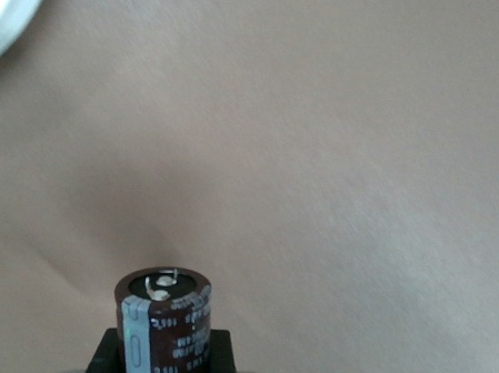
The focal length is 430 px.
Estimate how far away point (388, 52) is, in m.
0.17
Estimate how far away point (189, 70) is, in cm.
16.8
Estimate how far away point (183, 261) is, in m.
0.19
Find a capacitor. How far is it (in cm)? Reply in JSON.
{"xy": [161, 301], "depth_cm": 12.3}
